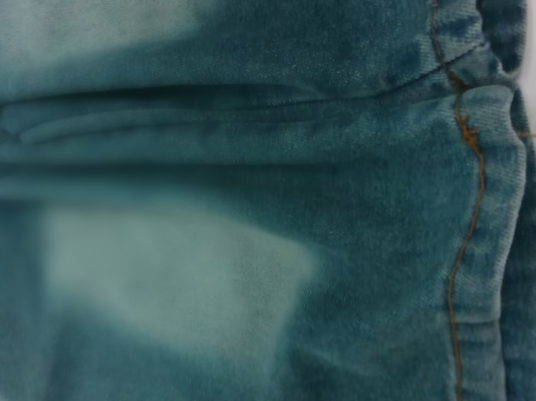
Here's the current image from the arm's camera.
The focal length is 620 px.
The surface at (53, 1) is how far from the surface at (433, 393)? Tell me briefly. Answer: Best guess: 236 mm.
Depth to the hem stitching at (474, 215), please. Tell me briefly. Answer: Looks like 184 mm.
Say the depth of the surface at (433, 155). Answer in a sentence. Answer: Its depth is about 190 mm.
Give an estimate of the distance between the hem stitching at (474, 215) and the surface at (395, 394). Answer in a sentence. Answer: They're about 83 mm apart.
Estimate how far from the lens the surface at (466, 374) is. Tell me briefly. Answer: Roughly 210 mm.
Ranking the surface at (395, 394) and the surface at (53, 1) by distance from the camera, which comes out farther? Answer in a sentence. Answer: The surface at (53, 1) is the more distant one.
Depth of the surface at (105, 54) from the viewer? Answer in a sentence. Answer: That's 256 mm.
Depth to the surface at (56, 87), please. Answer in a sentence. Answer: It's 269 mm away.
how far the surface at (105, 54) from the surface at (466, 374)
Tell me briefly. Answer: ~185 mm
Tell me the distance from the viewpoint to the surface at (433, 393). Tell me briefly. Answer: Looks like 220 mm.
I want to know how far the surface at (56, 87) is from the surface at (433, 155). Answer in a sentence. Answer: I get 165 mm.
